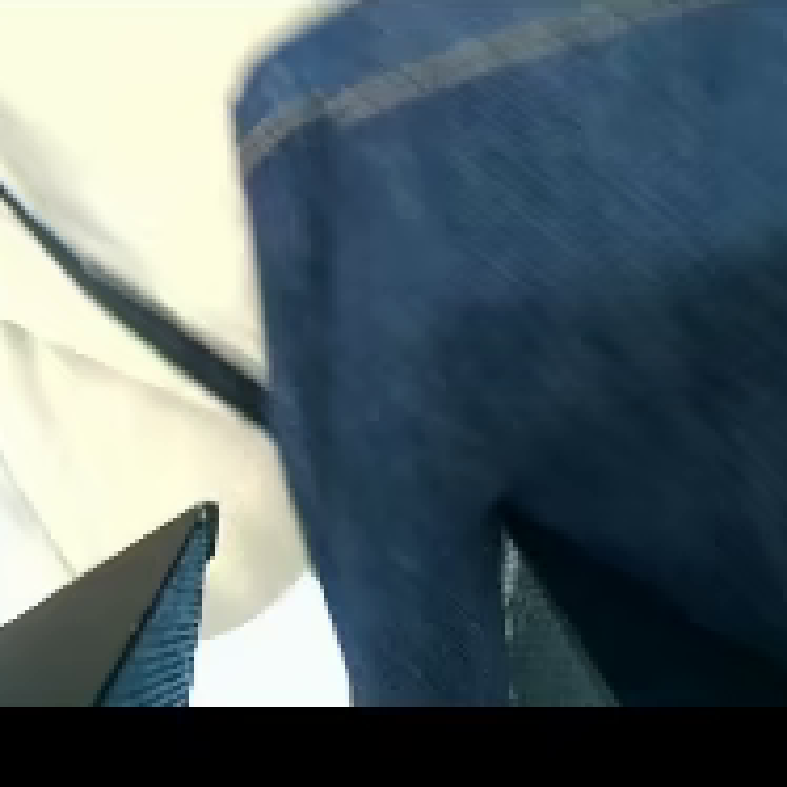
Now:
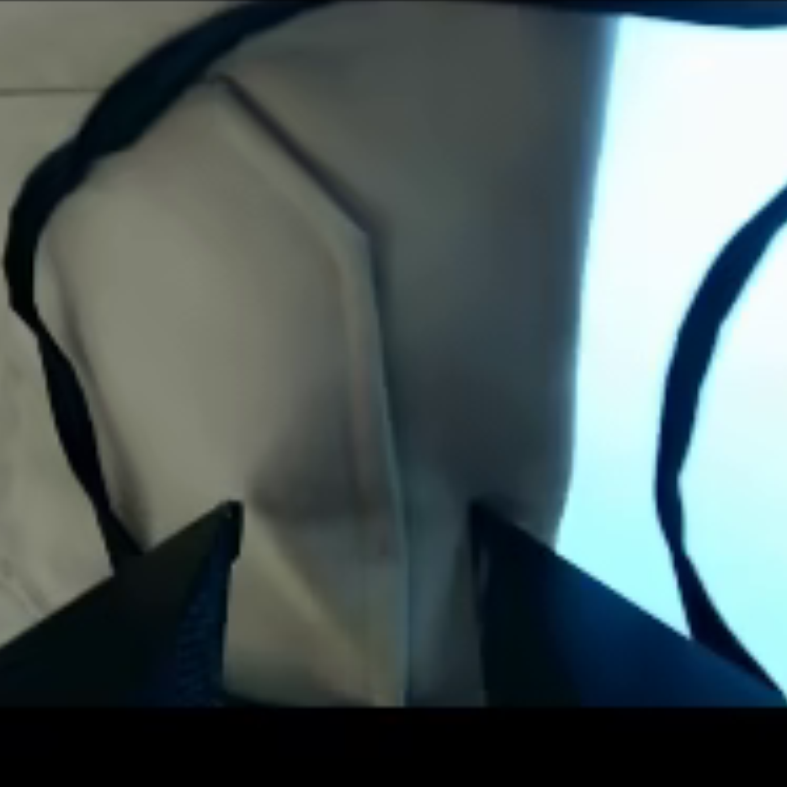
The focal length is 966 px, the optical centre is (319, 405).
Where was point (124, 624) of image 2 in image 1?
on the gripper
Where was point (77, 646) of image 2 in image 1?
on the gripper
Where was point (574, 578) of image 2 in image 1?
on the gripper
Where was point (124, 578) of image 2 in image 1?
on the gripper
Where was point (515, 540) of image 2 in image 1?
on the gripper
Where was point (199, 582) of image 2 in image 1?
on the gripper
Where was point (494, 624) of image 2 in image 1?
on the gripper
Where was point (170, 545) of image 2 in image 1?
on the gripper
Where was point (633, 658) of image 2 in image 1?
on the gripper
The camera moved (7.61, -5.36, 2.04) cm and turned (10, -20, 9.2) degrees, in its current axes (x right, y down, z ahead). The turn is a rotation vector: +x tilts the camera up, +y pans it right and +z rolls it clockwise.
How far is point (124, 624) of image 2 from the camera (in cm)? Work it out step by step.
In image 1: it moves with the camera, so can't triangulate
Depth ≈ 11.9 cm
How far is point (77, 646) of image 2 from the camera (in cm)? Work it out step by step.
In image 1: it moves with the camera, so can't triangulate
Depth ≈ 11.3 cm
